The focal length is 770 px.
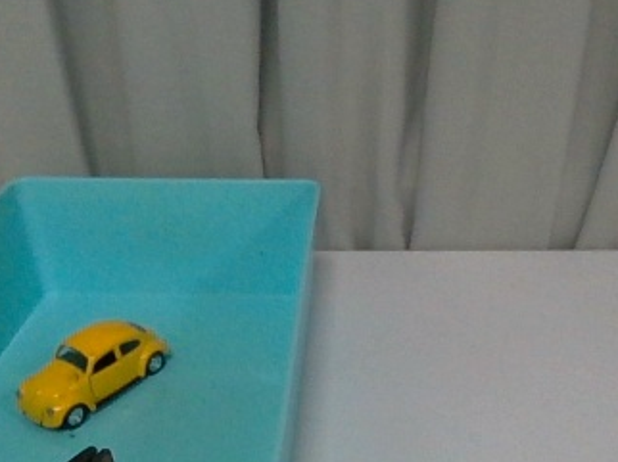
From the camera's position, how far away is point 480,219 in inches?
25.39

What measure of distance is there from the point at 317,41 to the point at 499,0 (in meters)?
0.135

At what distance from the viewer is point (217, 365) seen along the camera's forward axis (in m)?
0.535

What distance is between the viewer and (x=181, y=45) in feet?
1.911

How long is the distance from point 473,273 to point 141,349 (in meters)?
0.310

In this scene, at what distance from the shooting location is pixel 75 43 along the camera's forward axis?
596 millimetres

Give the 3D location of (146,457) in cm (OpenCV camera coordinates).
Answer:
(-9.7, 13.5, 45.2)

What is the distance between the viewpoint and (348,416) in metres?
0.485

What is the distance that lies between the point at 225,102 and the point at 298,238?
4.65 inches

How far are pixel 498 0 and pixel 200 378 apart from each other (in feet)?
1.124

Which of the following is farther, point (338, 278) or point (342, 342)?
point (338, 278)

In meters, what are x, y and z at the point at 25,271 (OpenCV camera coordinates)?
(-0.216, 0.031, 0.593)

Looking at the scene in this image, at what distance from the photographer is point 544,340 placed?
569mm

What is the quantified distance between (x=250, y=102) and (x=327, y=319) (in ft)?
0.584

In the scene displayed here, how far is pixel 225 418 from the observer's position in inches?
18.82

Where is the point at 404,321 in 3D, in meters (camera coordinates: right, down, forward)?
(0.075, 0.072, 0.600)

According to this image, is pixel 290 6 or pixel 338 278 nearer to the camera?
pixel 290 6

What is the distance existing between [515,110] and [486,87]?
0.031 metres

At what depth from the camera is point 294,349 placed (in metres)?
0.376

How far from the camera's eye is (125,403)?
49.4cm
